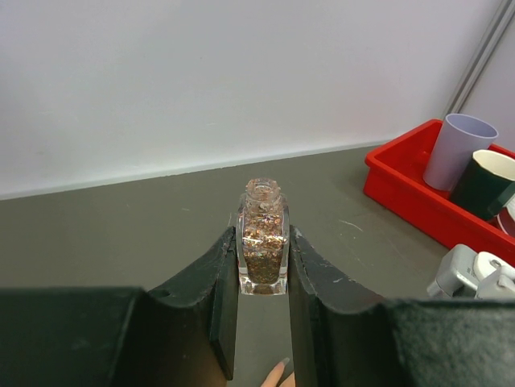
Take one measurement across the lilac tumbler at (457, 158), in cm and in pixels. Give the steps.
Real span ≈ 14.3 cm
Edge pixels: (445, 190), (474, 118)
Span in the image = √((474 - 445)² + (190 - 118)²) = 78 px
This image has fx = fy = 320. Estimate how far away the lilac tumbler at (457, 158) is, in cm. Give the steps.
Depth = focal length × real span / span in the image = 320 × 14.3 / 78 = 58.7 cm
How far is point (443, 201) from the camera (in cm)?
46.0
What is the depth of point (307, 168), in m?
0.626
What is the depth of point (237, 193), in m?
0.538
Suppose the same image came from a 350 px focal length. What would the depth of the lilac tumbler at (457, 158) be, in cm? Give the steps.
Depth = focal length × real span / span in the image = 350 × 14.3 / 78 = 64.2 cm
